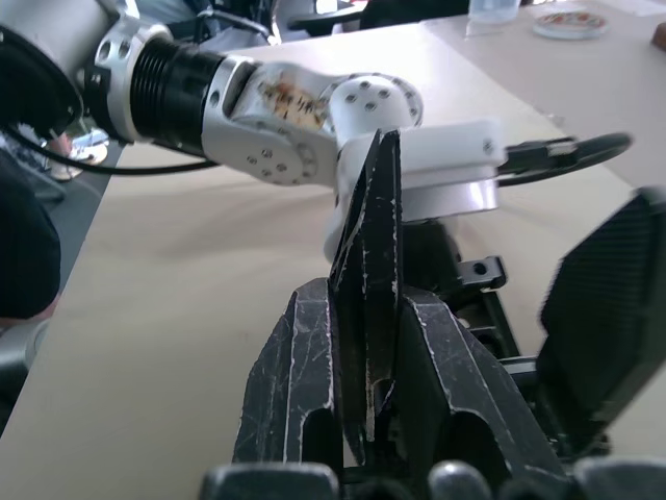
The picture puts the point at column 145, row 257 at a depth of 0.273 metres.
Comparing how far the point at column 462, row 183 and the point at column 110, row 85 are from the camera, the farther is the point at column 110, row 85.
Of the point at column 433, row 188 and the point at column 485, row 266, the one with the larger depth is the point at column 485, row 266.
